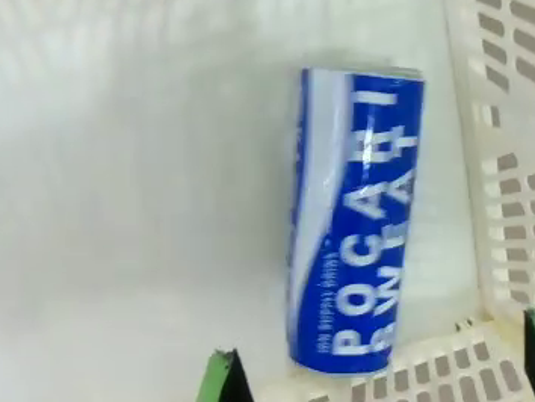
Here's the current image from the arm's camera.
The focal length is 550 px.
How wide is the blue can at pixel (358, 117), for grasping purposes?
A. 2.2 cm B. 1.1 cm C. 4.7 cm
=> C
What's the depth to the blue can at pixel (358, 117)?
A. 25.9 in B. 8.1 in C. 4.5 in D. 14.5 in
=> B
